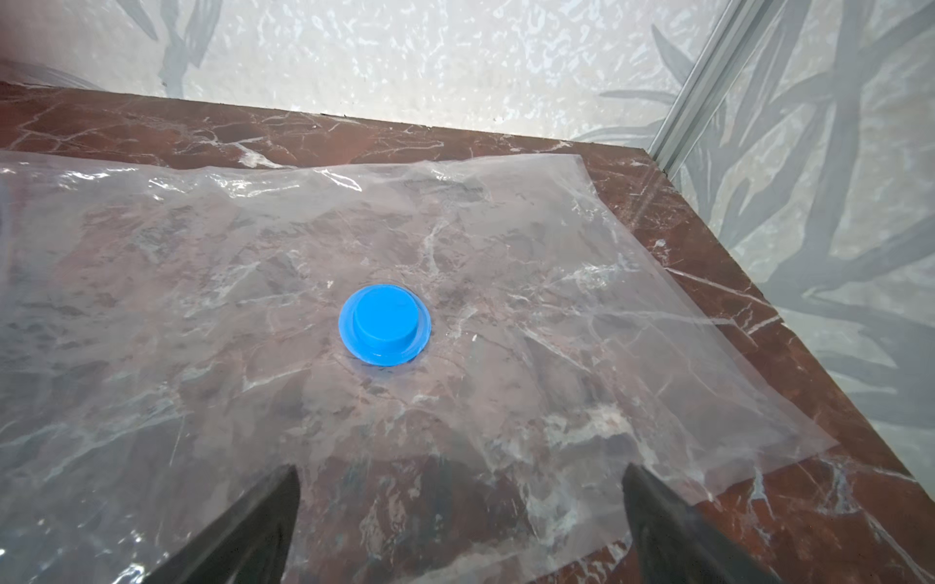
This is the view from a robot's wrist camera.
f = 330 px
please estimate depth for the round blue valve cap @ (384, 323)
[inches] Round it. About 7 in
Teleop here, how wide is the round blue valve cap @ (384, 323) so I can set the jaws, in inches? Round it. About 2 in
